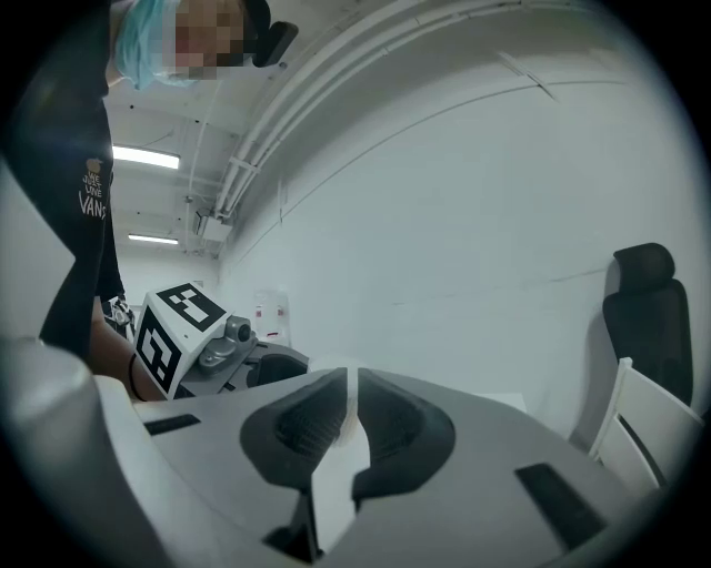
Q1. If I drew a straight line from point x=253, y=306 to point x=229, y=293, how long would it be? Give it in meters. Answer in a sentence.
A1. Point x=229, y=293 lies at a distance from point x=253, y=306 of about 2.29m.

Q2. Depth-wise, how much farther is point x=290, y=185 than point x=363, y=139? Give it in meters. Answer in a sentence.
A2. How much farther point x=290, y=185 is than point x=363, y=139 from the camera: 0.59m.

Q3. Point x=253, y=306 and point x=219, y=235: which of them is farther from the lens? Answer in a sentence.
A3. Of point x=253, y=306 and point x=219, y=235, the camera is farther from point x=219, y=235.

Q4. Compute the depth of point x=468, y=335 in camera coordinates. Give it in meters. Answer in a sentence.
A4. The camera sees point x=468, y=335 at a depth of 0.61m.

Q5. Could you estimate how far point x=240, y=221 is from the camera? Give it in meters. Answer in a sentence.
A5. Measured from the camera, point x=240, y=221 is 2.75m away.

